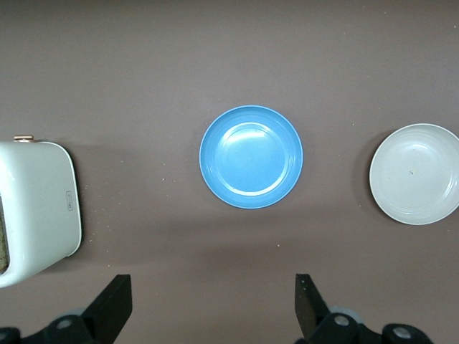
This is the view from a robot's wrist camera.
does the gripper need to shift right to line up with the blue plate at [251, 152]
yes
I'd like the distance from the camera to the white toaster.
0.440 m
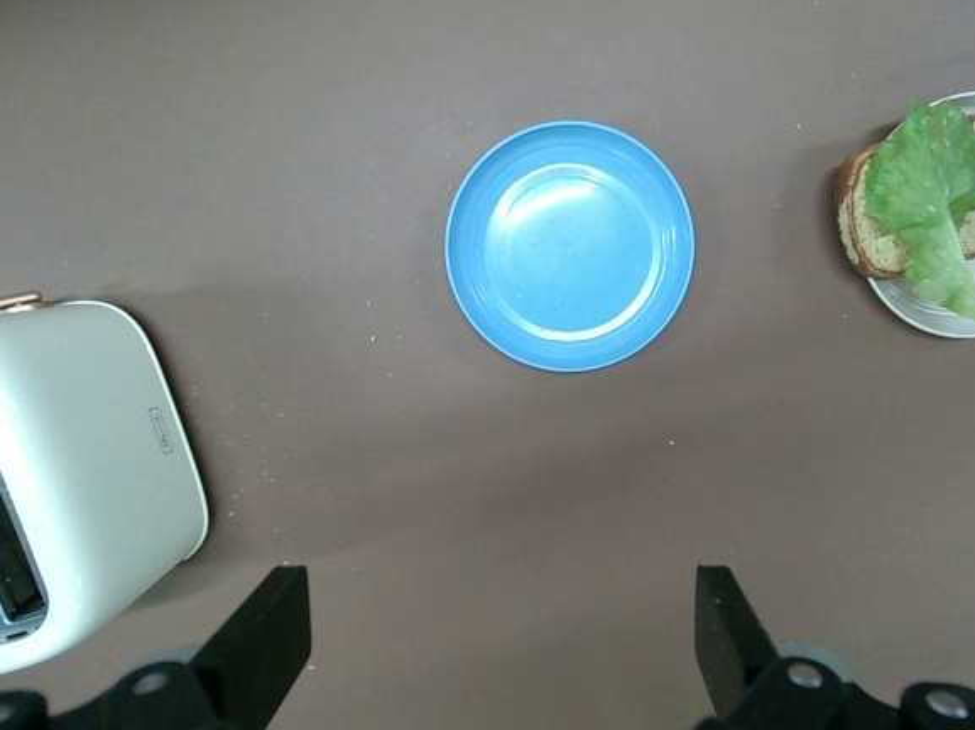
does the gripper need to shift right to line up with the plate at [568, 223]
yes
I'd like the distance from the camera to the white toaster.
0.428 m
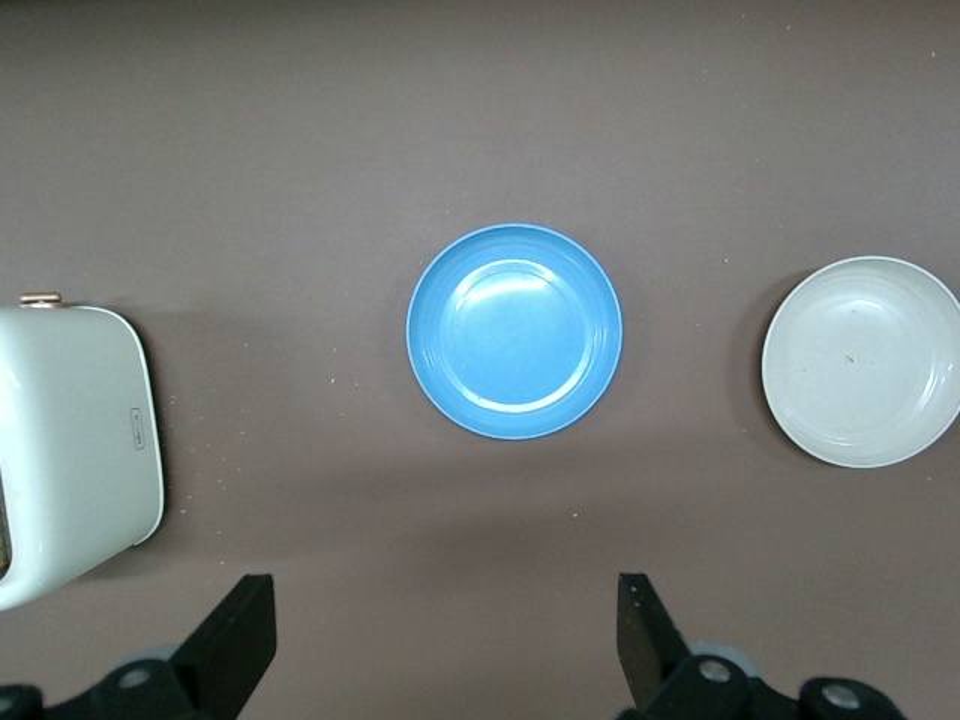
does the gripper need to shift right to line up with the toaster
no
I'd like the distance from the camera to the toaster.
0.446 m
